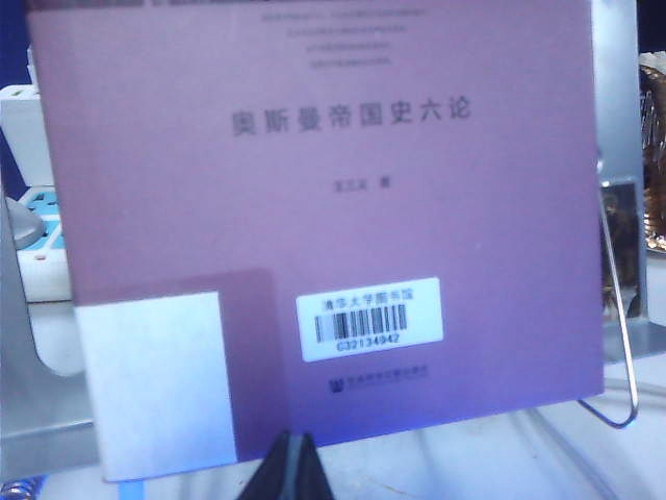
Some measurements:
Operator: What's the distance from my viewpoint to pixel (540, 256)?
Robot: around 0.130 m
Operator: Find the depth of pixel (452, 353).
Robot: around 0.128 m
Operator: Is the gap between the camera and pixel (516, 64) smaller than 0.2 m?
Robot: yes
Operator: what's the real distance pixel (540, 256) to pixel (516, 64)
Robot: around 0.052 m
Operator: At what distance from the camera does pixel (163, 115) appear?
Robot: around 0.115 m
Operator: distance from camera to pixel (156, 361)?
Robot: around 0.118 m
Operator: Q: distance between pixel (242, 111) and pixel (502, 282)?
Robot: around 0.081 m
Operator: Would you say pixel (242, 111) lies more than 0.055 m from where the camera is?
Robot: yes
